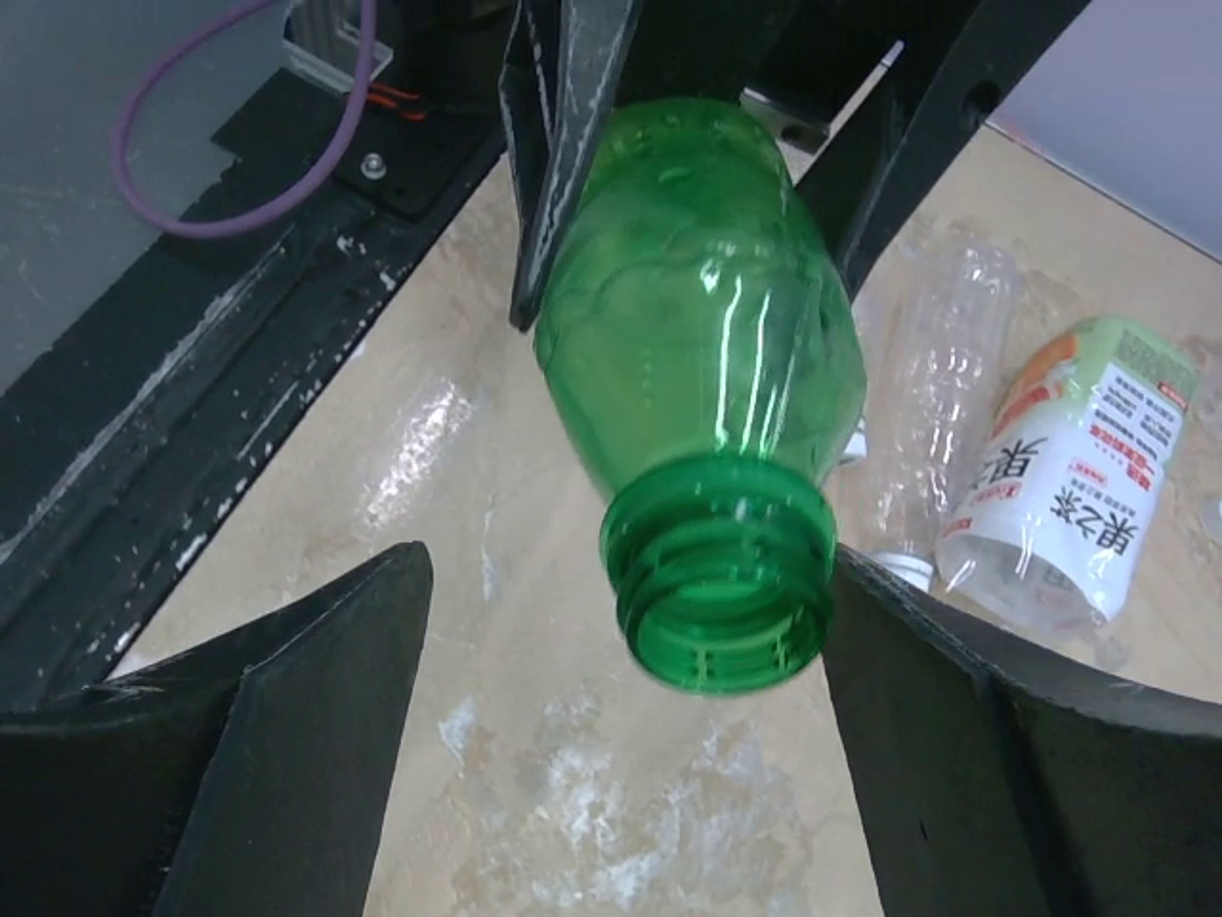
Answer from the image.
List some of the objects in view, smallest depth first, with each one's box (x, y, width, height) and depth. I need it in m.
crushed labeled plastic bottle: [938, 317, 259, 312]; 0.361 m
clear plastic bottle: [846, 225, 176, 365]; 0.441 m

